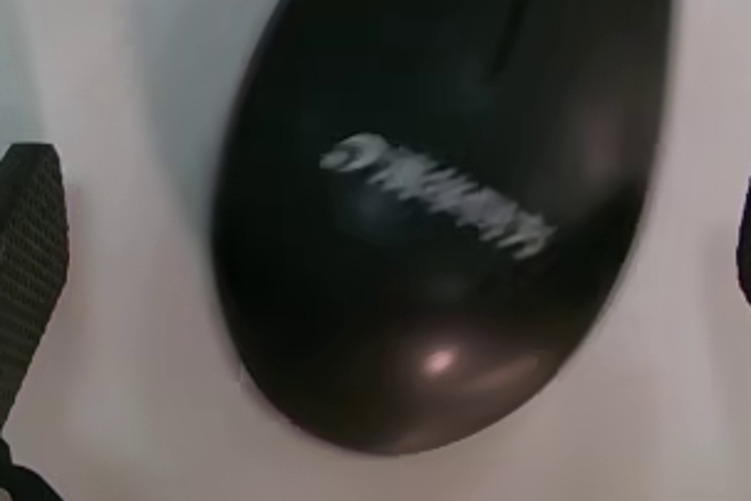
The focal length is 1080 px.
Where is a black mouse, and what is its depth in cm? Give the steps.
Pixel: (444, 122)
Edges: (245, 80), (643, 203)
Apparent size = sqrt((643 - 245)^2 + (203 - 80)^2) = 417 px
Physical size ≈ 5.6 cm
Depth = focal length * physical size / apparent size = 1080 * 5.6 / 417 = 14.5 cm
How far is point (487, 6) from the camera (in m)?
0.148
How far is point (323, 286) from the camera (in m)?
0.135
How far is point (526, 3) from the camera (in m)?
0.149
